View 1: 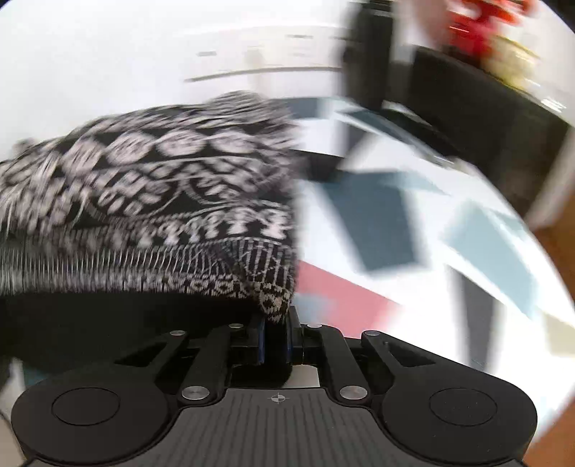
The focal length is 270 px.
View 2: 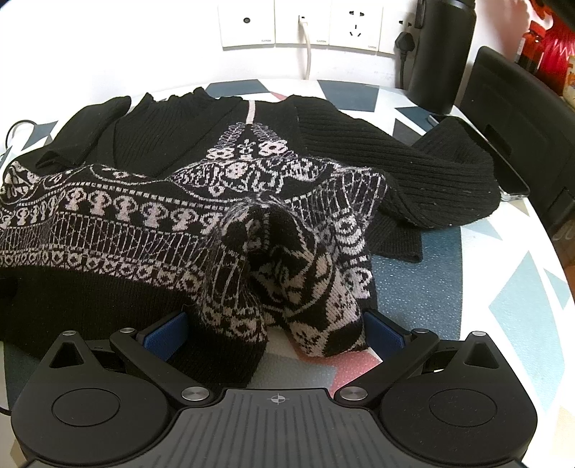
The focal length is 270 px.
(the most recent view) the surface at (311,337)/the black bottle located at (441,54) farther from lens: black bottle located at (441,54)
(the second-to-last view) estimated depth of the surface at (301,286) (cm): 19.1
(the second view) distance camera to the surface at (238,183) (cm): 17.9
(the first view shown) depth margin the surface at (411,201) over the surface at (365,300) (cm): 7.1
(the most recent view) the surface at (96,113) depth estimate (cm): 28.9
